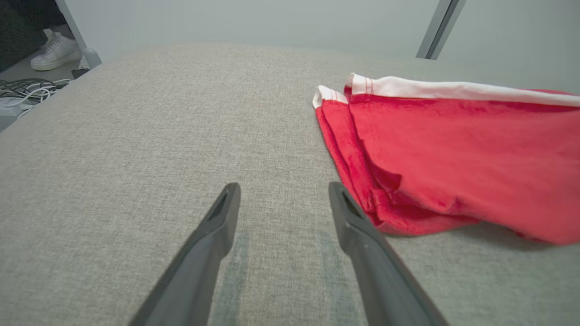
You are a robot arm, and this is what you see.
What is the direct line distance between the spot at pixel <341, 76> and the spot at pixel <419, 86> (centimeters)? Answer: 9.2 cm
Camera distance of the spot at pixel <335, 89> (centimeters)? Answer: 23.6 cm
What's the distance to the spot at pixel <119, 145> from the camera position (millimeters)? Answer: 174 mm
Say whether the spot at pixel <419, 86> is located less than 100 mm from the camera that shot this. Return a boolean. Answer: false
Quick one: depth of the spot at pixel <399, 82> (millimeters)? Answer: 202 mm
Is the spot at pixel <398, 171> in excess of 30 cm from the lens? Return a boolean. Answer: false
